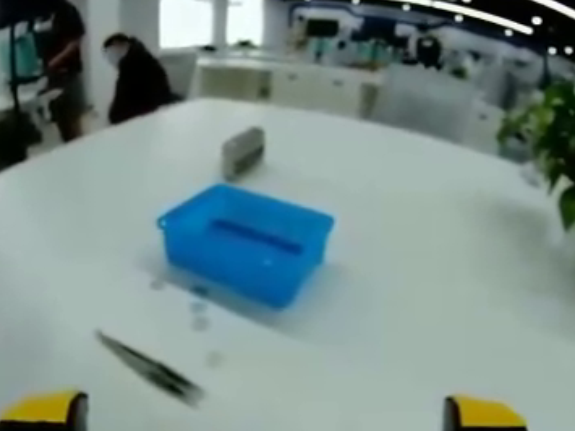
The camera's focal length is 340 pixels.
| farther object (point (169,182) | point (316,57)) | point (316,57) |
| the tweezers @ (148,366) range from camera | 253 mm |
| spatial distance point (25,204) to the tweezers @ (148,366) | 425 mm |
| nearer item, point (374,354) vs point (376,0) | point (374,354) |
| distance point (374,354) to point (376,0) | 5811 mm |
